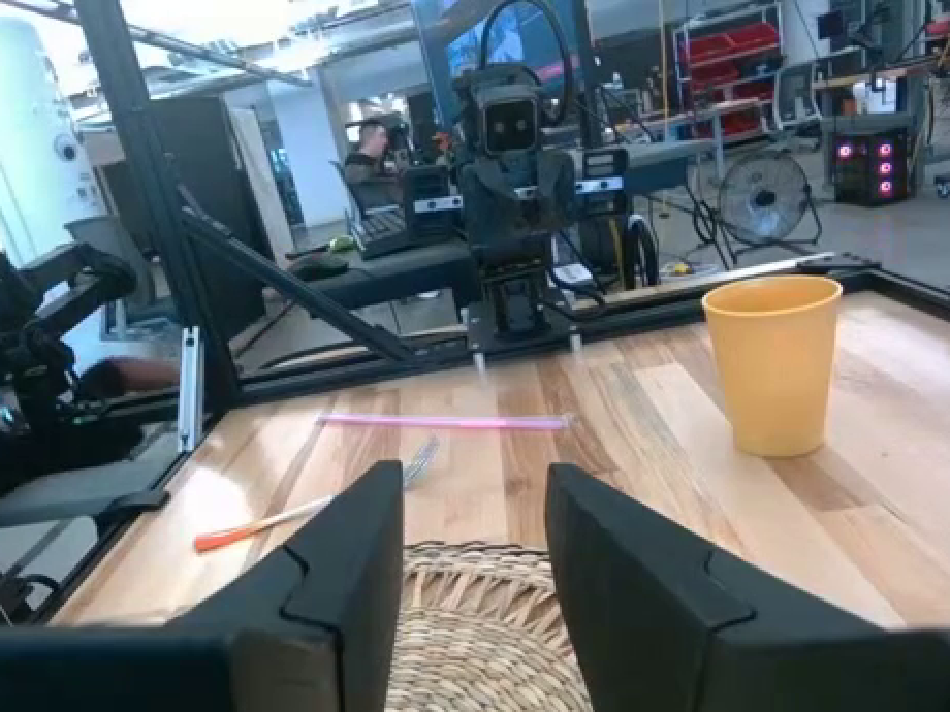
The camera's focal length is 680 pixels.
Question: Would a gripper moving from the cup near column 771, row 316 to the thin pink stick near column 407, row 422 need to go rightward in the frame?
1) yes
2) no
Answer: 2

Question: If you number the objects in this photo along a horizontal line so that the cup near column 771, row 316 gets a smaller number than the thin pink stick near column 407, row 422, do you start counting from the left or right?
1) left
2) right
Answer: 2

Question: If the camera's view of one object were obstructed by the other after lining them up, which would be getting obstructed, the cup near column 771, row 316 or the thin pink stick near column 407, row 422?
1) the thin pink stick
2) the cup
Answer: 1

